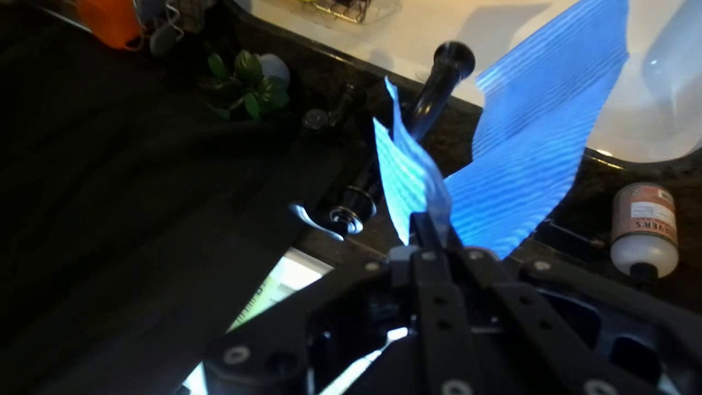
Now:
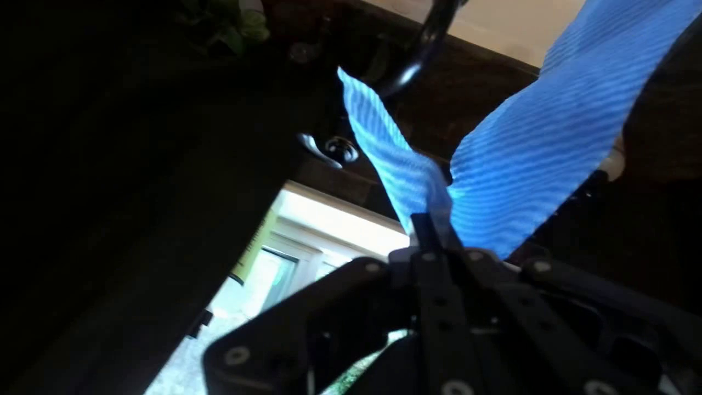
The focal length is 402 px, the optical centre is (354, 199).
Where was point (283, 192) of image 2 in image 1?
[284, 260]
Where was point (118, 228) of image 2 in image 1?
[109, 287]
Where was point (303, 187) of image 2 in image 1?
[307, 257]
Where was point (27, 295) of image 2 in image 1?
[5, 352]
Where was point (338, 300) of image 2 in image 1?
on the gripper
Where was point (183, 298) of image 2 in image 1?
[158, 371]
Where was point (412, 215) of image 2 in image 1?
on the gripper
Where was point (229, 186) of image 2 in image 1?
[228, 251]
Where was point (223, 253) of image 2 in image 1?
[209, 324]
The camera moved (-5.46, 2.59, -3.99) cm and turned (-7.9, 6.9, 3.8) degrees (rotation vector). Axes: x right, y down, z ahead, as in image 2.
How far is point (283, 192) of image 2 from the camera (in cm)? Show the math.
In image 1: (284, 260)
Lens distortion: small
With the camera's turn undone = (284, 260) rotated by (7.9, -6.9, -3.8) degrees = (236, 211)
Shift in x = 236 - 283 = -47 px
Pixels from centre = 236 - 354 = -118 px
Depth = (focal length * move right - pixels from centre * move ahead) / shift = (402 * (-5.46) - (-118) * (-3.99)) / (-47) = (-2194.92 - 470.82) / (-47) = -2665.74 / (-47) = 56.7 cm
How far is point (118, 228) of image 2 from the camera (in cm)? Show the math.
In image 1: (109, 287)
Lens distortion: small
With the camera's turn undone = (109, 287) rotated by (7.9, -6.9, -3.8) degrees = (49, 254)
Shift in x = 49 - 118 = -69 px
Pixels from centre = 49 - 354 = -305 px
Depth = (focal length * move right - pixels from centre * move ahead) / shift = (402 * (-5.46) - (-305) * (-3.99)) / (-69) = (-2194.92 - 1216.95) / (-69) = -3411.87 / (-69) = 49.4 cm
